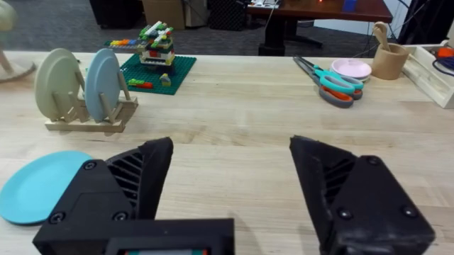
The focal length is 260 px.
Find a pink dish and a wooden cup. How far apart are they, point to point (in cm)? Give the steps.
Pink dish: pixel (351, 68), depth ~ 53.9 cm
Wooden cup: pixel (389, 59), depth ~ 51.9 cm
Offset across the image ~ 6.9 cm
Depth offset = 53.9 - 51.9 = 2.0 cm
Straight-line distance = sqrt(offset across the image**2 + depth offset**2) = sqrt(6.9**2 + 2.0**2) = 7.2 cm
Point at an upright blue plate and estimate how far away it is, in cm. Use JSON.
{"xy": [103, 84], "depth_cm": 39.0}
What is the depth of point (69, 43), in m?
2.759
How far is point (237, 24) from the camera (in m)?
2.951
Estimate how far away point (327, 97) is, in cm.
48.3
